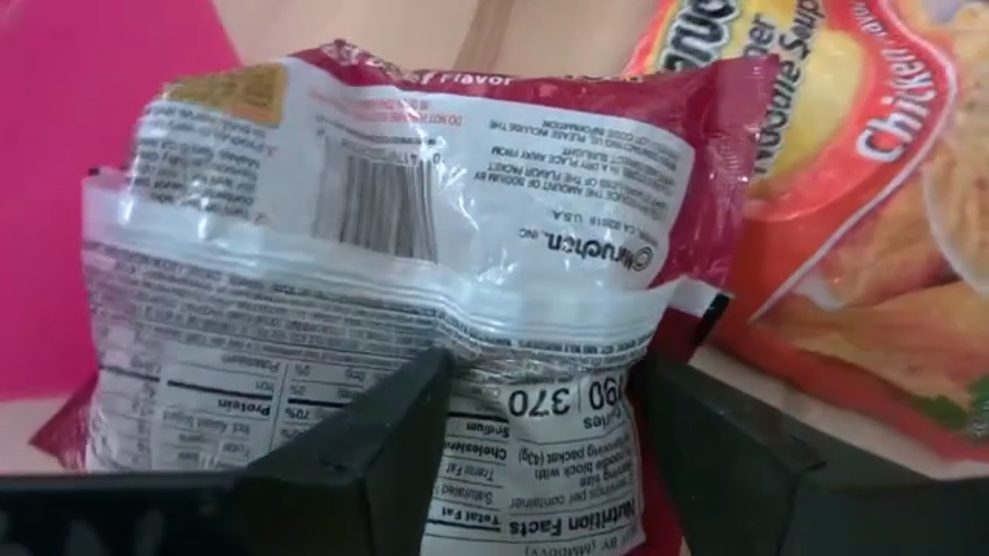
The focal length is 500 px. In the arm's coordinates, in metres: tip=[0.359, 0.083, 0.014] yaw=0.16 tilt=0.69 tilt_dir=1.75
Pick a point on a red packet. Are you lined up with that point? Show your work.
Red packet: pixel (401, 232)
Going straight down, the gripper lands at: (545, 370)
Gap right in the image: about -0.029 m
Gap up in the image: about 0.023 m
Image right, in the arm's axes = (cos(yaw), sin(yaw)) = (cos(0.16), sin(0.16)) = (0.987, 0.159)
Image up, in the arm's axes = (-sin(yaw), cos(yaw)) = (-0.159, 0.987)
Move = gap right * image right + gap up * image up = -0.029 * (0.987, 0.159) + 0.023 * (-0.159, 0.987) = (-0.032, 0.018) m
Target = tip + move = (0.359, 0.083) + (-0.032, 0.018) = (0.327, 0.101) m
Distance to move = sqrt((-0.032)^2 + 0.018^2) = 0.037 m
Lined up (within 0.02 m)? 0.037 >= 0.02, so no
